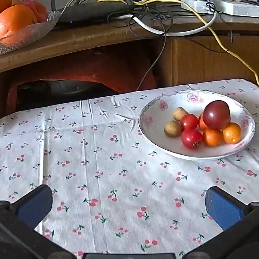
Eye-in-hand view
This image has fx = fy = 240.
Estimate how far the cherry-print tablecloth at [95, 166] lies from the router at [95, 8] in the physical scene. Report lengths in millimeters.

402 millimeters

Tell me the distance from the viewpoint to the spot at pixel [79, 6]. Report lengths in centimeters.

56.7 centimeters

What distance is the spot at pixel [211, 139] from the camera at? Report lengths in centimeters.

32.4 centimeters

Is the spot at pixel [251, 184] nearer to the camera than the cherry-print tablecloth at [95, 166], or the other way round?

the spot at pixel [251, 184]

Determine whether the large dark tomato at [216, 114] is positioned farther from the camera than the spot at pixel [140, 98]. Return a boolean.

false

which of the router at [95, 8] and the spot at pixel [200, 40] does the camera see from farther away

the router at [95, 8]

